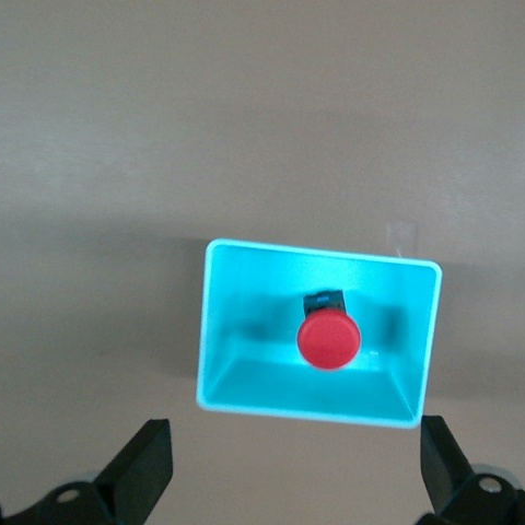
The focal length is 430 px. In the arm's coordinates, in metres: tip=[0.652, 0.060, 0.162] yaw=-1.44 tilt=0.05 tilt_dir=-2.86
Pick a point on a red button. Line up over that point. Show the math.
Red button: pixel (327, 336)
Spot straight below the gripper: (306, 351)
Offset right in the picture: about 0.012 m
Offset up in the picture: about 0.009 m
Picture right, in the arm's axes = (cos(yaw), sin(yaw)) = (cos(-1.44), sin(-1.44)) = (0.130, -0.991)
Picture up, in the arm's axes = (-sin(yaw), cos(yaw)) = (0.991, 0.130)
Move = offset right * picture right + offset up * picture up = 0.012 * (0.130, -0.991) + 0.009 * (0.991, 0.130) = (0.010, -0.011) m
Target = tip + move = (0.652, 0.060) + (0.010, -0.011) = (0.662, 0.049) m
Length of the move = sqrt(0.010^2 + (-0.011)^2) = 0.015 m
Lined up already (within 0.02 m)? 0.015 < 0.02, so yes
